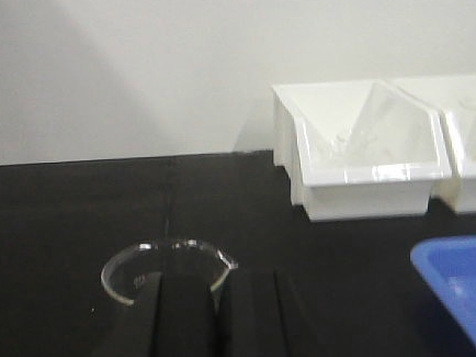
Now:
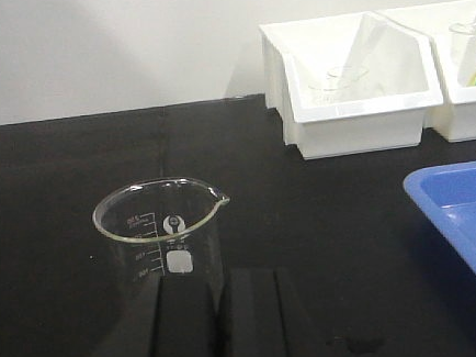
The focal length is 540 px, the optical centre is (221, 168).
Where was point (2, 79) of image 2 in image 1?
[16, 120]
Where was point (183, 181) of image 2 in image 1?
[192, 244]
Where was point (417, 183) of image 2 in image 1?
[424, 255]
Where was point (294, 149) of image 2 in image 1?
[301, 211]
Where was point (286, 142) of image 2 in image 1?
[293, 202]
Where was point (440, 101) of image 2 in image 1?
[448, 174]
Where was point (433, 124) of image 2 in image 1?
[440, 195]
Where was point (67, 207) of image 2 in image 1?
[71, 254]
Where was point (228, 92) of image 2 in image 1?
[237, 146]
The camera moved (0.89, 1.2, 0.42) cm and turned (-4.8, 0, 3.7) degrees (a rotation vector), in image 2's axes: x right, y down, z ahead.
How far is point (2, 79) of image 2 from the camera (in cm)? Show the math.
Match in image 1: (16, 120)
Lens distortion: small
With the camera's turn undone = (16, 120) rotated by (4.8, 0, -3.7) degrees = (10, 88)
Shift in y = 88 - 79 = 9 px, too small to triangulate
Depth by eye ~ 79.1 cm
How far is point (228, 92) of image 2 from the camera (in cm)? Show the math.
Match in image 1: (237, 146)
Lens distortion: small
With the camera's turn undone = (237, 146) rotated by (4.8, 0, -3.7) degrees = (234, 99)
Shift in y = 99 - 92 = 7 px, too small to triangulate
Depth by eye ~ 82.8 cm
